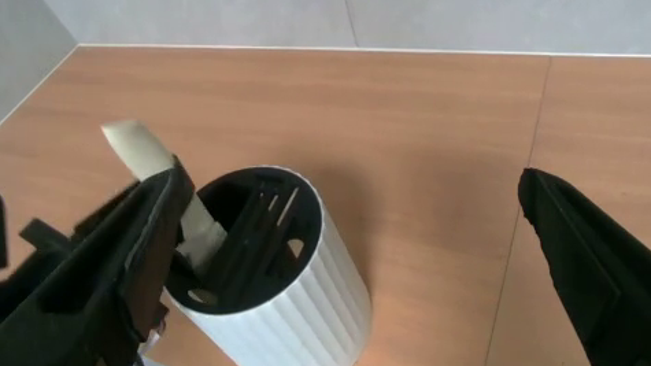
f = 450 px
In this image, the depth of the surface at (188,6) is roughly 91.2 cm.
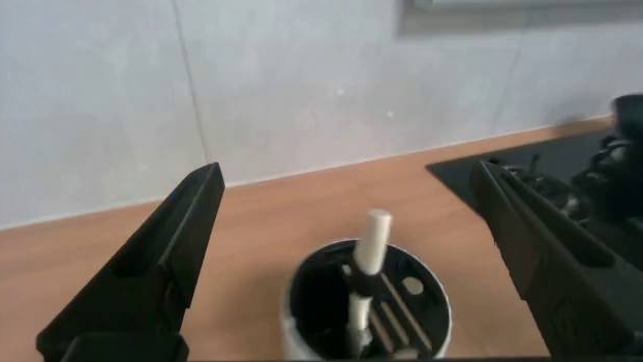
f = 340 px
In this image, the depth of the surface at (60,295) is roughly 49.3 cm.
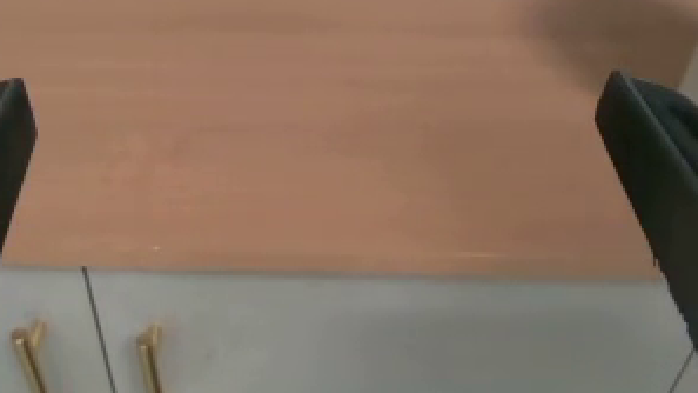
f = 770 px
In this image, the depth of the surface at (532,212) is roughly 47.6 cm.
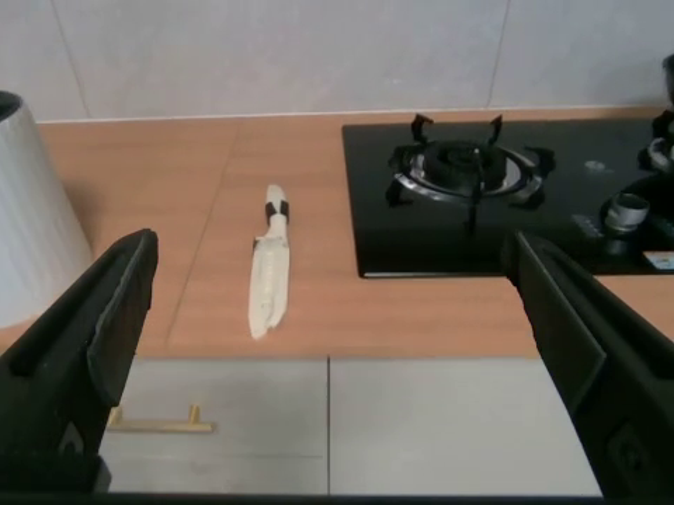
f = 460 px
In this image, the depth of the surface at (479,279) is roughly 48.5 cm.
